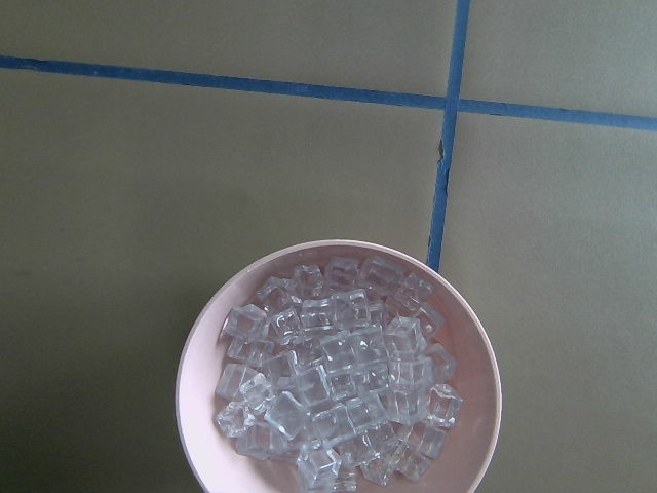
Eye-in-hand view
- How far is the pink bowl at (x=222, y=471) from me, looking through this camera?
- 32.0 cm
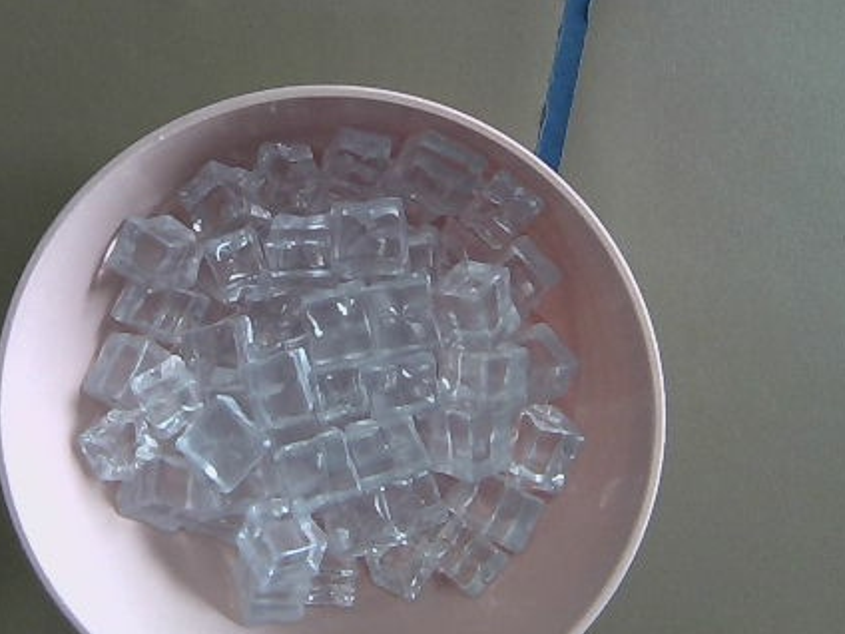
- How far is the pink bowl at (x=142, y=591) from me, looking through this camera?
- 31.5 cm
